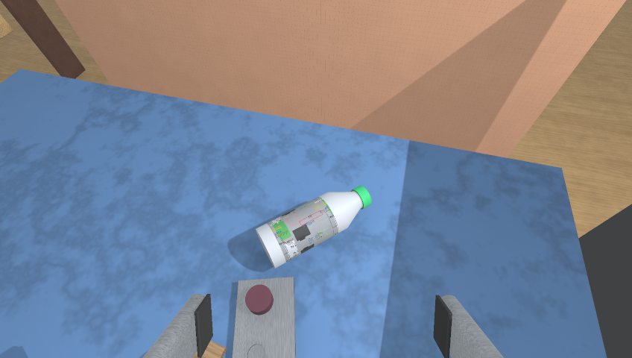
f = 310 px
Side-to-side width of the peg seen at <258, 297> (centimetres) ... 3
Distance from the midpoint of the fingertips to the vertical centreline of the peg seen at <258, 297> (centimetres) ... 9
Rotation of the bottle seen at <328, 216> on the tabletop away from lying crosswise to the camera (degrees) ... 31
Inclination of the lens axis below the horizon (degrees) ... 54
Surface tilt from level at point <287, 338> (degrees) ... 0
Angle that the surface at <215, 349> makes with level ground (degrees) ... 0
